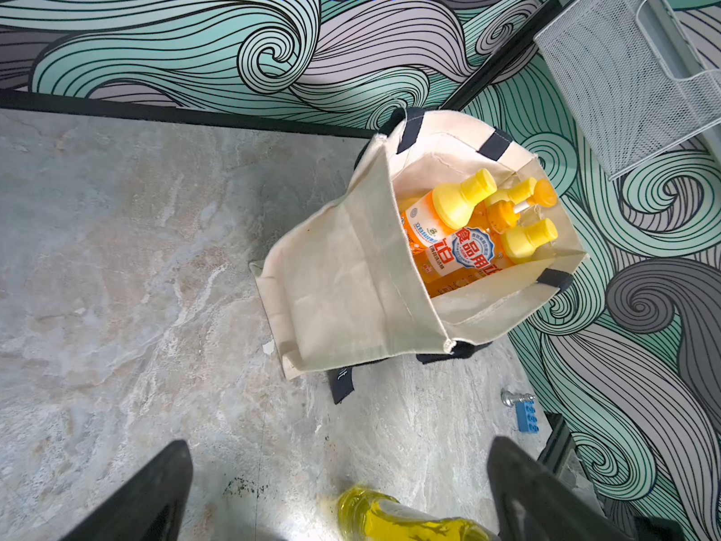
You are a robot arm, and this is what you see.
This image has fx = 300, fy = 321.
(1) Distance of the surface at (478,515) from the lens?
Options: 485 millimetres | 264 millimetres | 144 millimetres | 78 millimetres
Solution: 485 millimetres
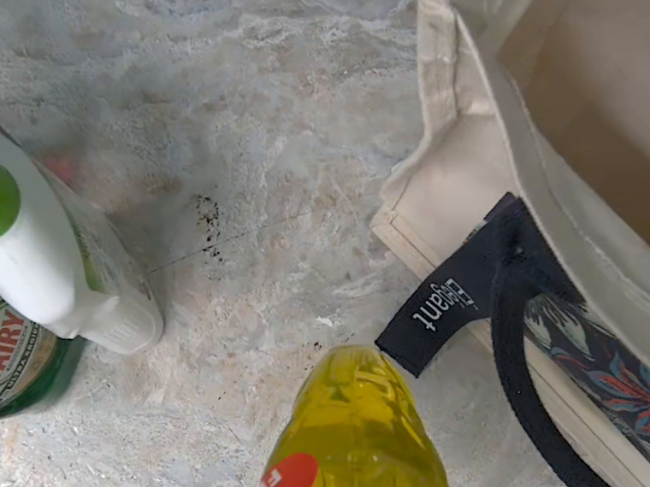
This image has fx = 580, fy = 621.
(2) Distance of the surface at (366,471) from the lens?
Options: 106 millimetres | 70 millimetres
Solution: 106 millimetres
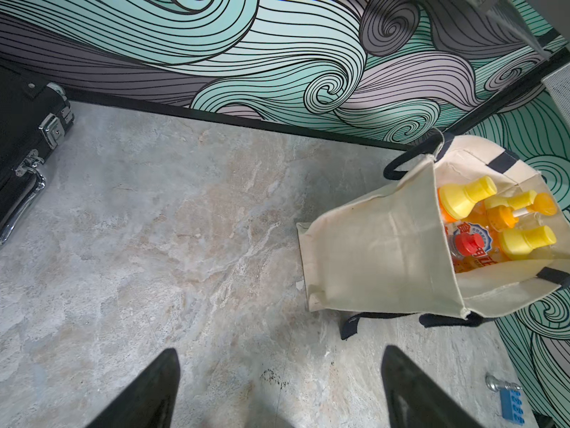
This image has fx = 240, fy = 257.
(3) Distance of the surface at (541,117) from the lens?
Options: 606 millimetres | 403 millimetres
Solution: 606 millimetres
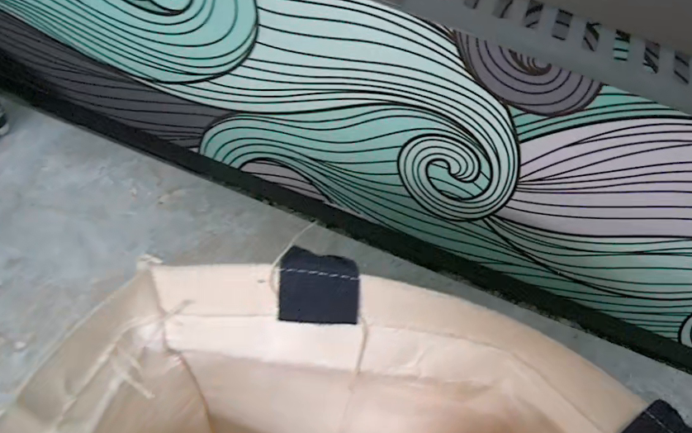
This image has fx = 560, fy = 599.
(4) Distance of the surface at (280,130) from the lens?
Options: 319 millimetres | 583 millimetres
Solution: 583 millimetres
